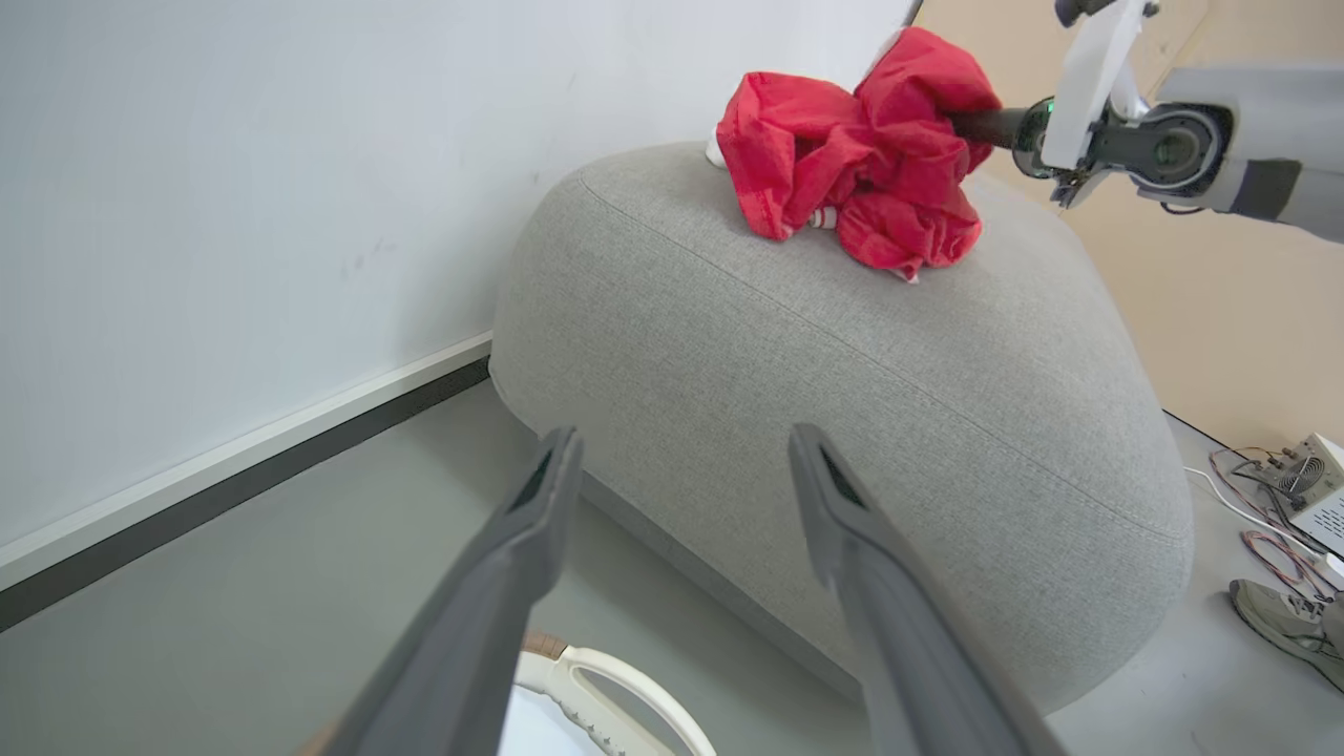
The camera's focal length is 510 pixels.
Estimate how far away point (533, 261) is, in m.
0.421
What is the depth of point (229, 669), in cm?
36.0
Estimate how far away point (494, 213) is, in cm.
53.2
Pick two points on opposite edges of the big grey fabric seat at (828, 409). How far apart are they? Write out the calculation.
Actual size ~ 54.8 cm
Opposite edges: (492, 346), (1185, 477)
Size in pixels = sqrt((1185 - 492)**2 + (477 - 346)**2) = 705 px
